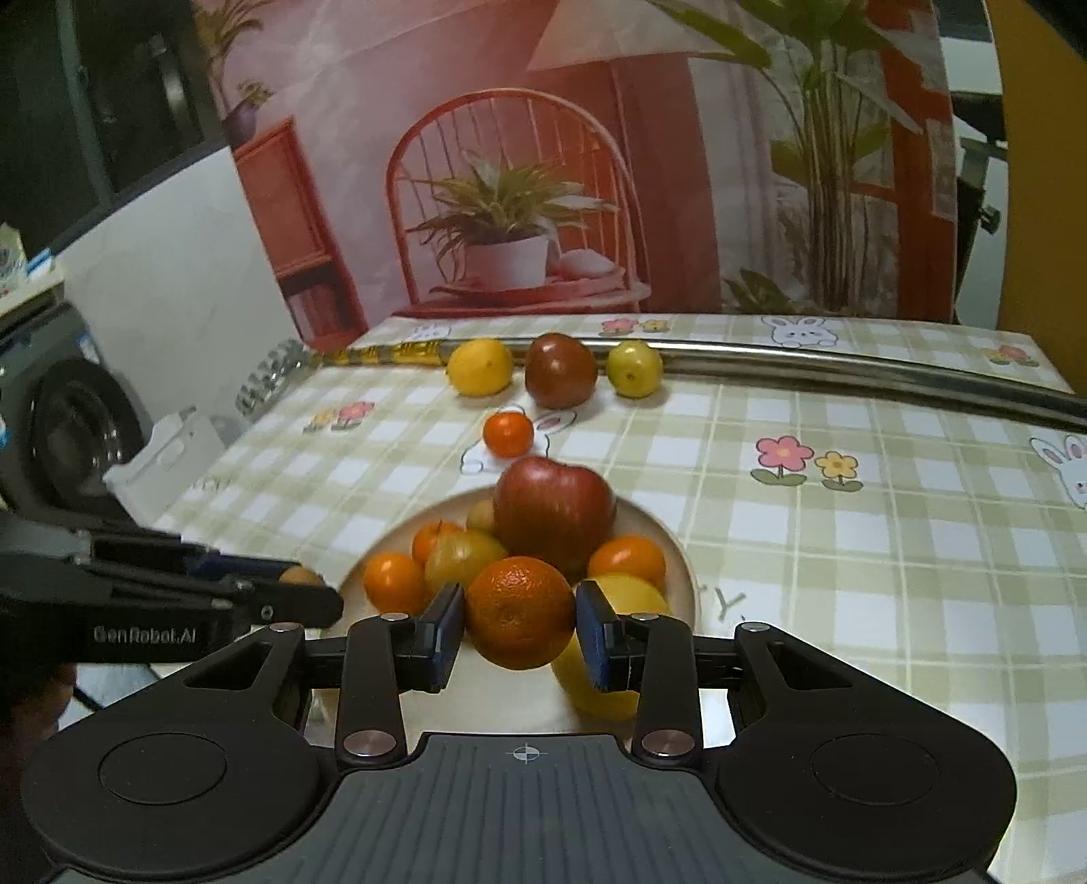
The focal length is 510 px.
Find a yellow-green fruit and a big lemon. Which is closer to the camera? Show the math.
Yellow-green fruit: pixel (636, 369), depth ≈ 39.4 cm
Big lemon: pixel (481, 366), depth ≈ 44.4 cm
Comparison: 39.4 < 44.4
Closer to the camera: yellow-green fruit
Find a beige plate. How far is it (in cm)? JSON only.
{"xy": [484, 698], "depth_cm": 22.9}
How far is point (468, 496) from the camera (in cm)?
32.1
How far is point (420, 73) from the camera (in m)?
0.593
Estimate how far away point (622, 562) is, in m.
0.240
